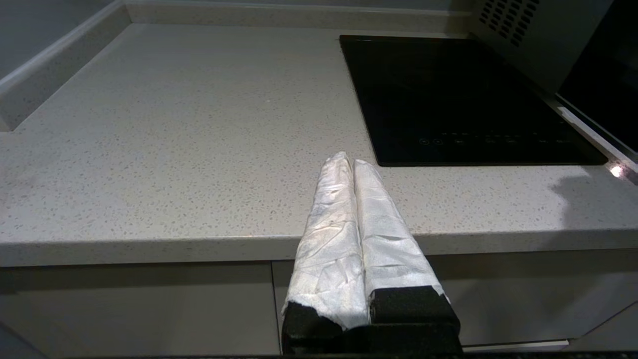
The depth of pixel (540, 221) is 35.7 centimetres.
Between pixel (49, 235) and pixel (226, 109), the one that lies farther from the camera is pixel (226, 109).
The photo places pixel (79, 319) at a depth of 40.9 centimetres.
